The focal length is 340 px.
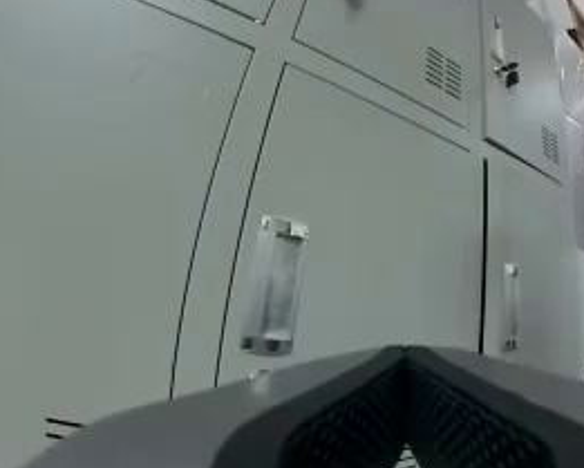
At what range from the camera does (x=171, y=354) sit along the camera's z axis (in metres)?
0.254

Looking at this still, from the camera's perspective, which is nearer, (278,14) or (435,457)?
(435,457)

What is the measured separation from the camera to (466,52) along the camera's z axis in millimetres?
414

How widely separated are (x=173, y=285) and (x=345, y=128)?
20.7 centimetres

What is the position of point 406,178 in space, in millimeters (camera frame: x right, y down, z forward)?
(120, -60, 346)

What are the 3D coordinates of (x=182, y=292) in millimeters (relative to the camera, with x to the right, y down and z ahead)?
(-81, 43, 261)

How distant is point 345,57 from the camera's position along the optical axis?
332 millimetres

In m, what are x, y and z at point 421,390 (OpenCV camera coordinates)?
(0.037, 0.049, 0.096)

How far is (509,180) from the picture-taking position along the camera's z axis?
418 mm

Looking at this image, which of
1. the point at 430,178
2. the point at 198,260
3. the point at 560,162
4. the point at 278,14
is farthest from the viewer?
the point at 560,162

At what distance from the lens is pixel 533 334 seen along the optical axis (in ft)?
1.319

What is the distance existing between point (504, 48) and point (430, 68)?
9.32 inches

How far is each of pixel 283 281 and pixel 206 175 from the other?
0.103m

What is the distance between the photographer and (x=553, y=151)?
1.593 feet

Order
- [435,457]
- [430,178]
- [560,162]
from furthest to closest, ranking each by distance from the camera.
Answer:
[560,162]
[430,178]
[435,457]

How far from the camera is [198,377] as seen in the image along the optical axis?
258 mm

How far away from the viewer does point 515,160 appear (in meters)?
0.430

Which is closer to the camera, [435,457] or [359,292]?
[435,457]

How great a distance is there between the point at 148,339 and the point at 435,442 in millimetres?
215

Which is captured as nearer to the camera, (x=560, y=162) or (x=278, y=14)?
(x=278, y=14)

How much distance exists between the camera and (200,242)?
0.269 metres

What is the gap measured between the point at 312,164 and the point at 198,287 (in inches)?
5.54

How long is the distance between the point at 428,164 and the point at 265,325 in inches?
9.66
